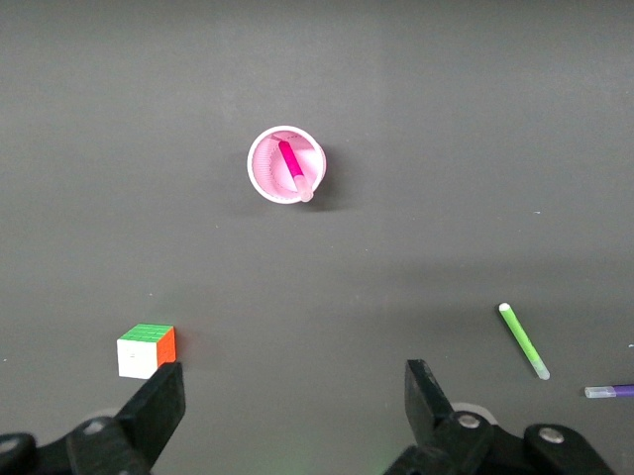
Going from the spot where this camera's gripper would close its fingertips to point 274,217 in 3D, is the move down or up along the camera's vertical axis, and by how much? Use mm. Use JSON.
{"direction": "up", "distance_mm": 98}

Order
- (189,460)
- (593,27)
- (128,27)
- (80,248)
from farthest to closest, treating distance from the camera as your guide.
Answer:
(189,460) > (80,248) > (128,27) > (593,27)

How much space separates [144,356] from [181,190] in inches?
9.98

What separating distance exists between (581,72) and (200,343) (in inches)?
25.93

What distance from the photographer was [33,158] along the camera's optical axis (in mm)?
575

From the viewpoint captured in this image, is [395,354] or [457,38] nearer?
[457,38]

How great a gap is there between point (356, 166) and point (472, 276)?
0.228 meters

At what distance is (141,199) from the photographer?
57.2 centimetres

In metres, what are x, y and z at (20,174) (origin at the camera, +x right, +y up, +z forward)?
(-0.458, 0.103, 0.582)

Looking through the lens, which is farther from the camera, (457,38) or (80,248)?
(80,248)

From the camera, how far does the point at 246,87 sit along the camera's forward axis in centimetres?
52.6

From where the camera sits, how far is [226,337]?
23.80 inches

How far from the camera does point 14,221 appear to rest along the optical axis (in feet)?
1.961

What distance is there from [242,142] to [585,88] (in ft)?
1.499

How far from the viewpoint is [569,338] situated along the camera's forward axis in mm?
554

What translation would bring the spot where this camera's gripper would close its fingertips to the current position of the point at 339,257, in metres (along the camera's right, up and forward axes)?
(0.038, 0.039, 0.397)

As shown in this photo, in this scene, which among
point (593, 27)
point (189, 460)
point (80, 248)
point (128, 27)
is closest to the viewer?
point (593, 27)

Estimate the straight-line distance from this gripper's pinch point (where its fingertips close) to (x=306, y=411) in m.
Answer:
0.500

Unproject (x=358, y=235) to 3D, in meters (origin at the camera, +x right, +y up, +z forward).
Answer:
(0.055, 0.010, 0.553)

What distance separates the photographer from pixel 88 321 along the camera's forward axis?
0.622 meters

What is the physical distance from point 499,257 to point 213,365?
467 millimetres

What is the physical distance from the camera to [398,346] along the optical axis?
0.581 metres

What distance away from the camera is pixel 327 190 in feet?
1.784

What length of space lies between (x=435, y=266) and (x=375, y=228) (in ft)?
0.336

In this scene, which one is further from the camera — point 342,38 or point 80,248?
point 80,248

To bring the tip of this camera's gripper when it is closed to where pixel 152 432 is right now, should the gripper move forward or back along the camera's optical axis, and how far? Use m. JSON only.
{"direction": "back", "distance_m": 0.041}

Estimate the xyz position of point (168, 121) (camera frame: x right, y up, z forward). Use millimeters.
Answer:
(-215, 172, 544)
